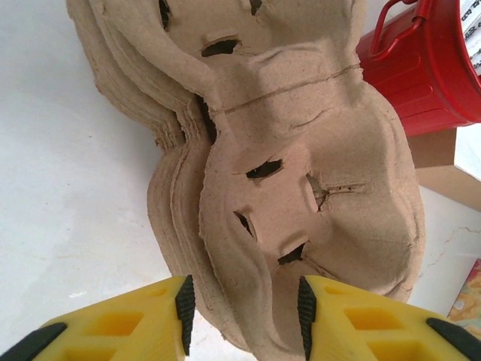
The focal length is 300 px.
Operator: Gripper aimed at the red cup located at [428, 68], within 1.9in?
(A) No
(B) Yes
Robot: (A)
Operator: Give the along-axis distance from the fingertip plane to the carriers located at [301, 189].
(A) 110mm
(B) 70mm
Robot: (B)
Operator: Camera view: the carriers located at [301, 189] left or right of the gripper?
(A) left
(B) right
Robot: (B)
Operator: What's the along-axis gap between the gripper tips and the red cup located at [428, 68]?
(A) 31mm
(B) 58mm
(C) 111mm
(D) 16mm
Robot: (C)
